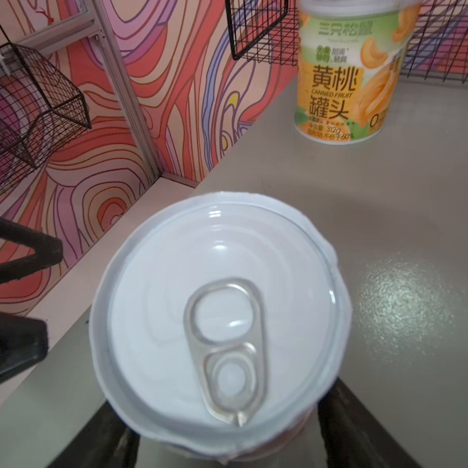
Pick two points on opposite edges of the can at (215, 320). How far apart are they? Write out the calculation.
Real size ~ 7.3 cm
Edge pixels: (104, 274), (338, 371)
Size in the image = sqrt((338 - 104)**2 + (371 - 274)**2) = 253 px
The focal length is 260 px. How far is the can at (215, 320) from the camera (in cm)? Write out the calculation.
Depth = focal length * real size / size in the image = 260 * 7.3 / 253 = 7.5 cm
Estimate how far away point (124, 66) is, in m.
0.64
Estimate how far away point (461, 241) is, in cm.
14.2
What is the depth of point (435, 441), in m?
0.10
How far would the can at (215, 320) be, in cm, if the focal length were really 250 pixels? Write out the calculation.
Depth = focal length * real size / size in the image = 250 * 7.3 / 253 = 7.2 cm
